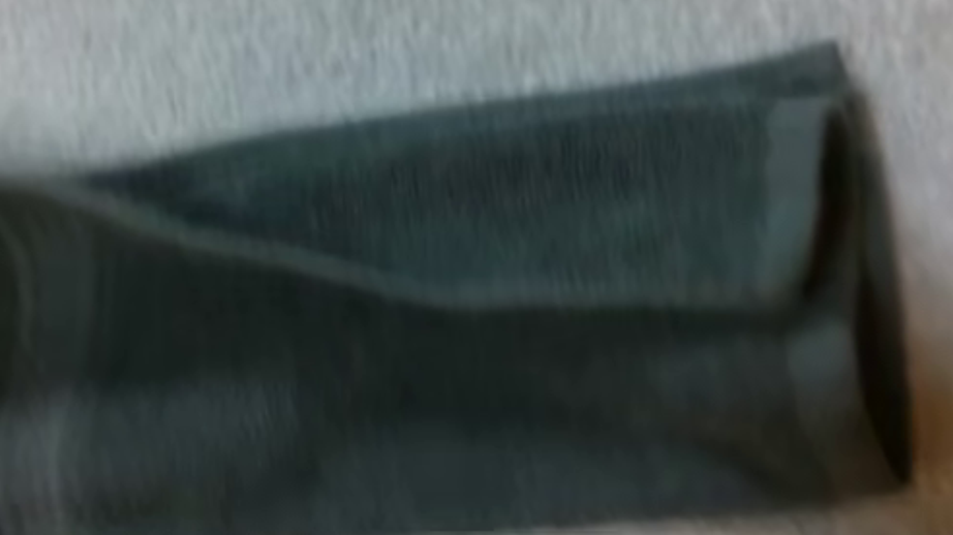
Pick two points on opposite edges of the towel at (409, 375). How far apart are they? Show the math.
True span ≈ 10.6 cm
Edges: (374, 121), (432, 531)
Span in pixels = √((432 − 374)² + (531 − 121)²) = 414 px
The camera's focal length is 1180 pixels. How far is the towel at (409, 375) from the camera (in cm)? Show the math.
Distance = focal length × true span ÷ span in pixels = 1180 × 10.6 ÷ 414 = 30.2 cm
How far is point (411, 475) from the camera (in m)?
0.296
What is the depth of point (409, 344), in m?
0.298
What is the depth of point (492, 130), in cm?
29.7
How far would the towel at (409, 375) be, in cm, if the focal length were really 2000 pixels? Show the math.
Distance = focal length × true span ÷ span in pixels = 2000 × 10.6 ÷ 414 = 51.2 cm
